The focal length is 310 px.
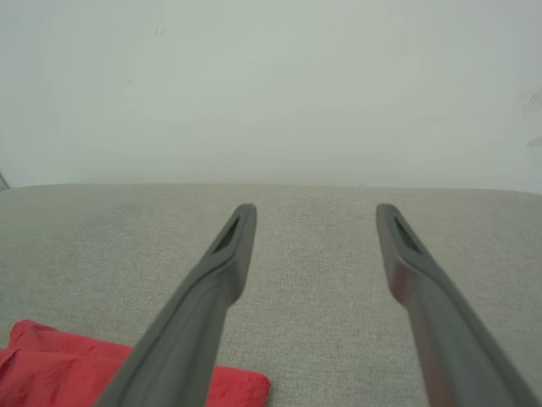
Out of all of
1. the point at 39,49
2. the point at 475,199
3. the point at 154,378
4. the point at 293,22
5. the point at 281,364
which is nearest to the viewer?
the point at 154,378

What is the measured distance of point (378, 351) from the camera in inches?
9.77

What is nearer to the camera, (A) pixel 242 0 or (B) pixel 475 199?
(B) pixel 475 199

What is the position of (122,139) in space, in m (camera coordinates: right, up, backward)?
(-0.362, 0.159, -0.791)

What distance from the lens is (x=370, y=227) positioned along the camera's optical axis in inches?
15.37

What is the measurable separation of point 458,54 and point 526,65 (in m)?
0.126

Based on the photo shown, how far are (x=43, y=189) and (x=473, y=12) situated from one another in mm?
843

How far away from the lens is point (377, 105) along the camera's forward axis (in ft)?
1.915

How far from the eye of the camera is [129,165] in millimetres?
829

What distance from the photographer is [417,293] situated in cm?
7.4

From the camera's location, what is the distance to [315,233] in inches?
15.32

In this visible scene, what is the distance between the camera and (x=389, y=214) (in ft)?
0.319

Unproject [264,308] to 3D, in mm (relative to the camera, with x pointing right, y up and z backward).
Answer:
(-6, -101, -299)

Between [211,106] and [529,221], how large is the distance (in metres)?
0.622

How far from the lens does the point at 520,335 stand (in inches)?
9.37

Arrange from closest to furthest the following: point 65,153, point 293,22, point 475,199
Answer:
point 475,199, point 293,22, point 65,153

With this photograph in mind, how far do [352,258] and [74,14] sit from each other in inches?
29.22

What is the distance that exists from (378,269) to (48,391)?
0.960 ft

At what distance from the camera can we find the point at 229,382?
0.796 ft

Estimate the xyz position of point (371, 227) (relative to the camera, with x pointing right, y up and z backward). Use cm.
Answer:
(13.3, -3.1, -39.0)

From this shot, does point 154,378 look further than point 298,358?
No

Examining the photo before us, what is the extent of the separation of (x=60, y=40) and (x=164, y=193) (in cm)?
45.9

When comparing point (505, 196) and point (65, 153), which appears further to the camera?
point (65, 153)
